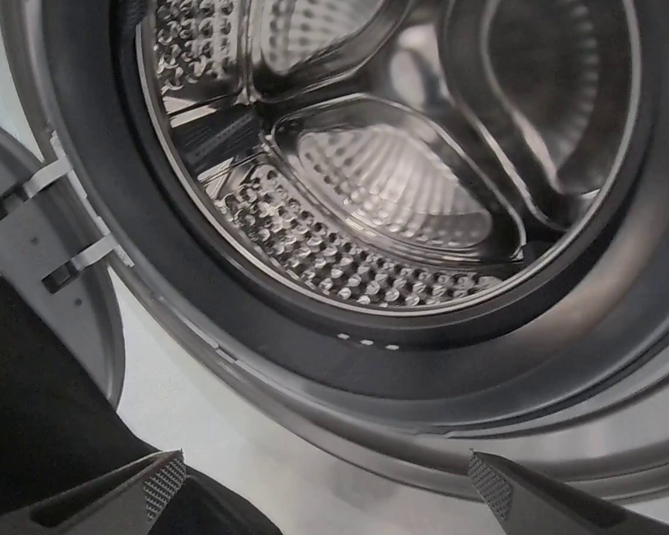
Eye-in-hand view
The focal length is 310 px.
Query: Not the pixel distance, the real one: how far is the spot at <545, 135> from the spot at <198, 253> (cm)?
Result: 36.5
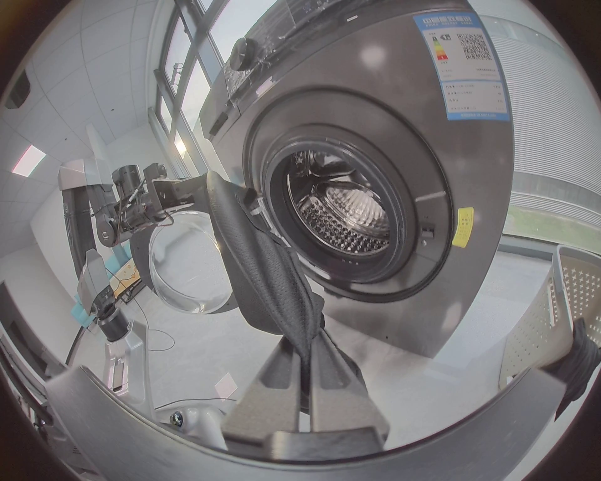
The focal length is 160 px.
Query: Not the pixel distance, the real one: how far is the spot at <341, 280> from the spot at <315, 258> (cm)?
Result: 9.7
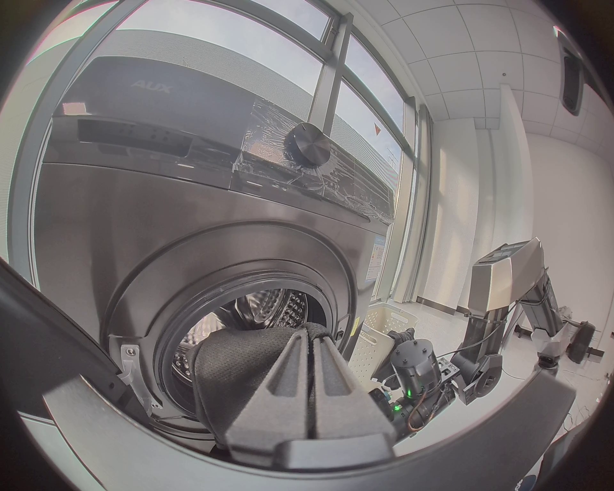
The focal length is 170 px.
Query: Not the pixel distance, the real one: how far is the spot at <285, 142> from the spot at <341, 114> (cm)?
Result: 127.8
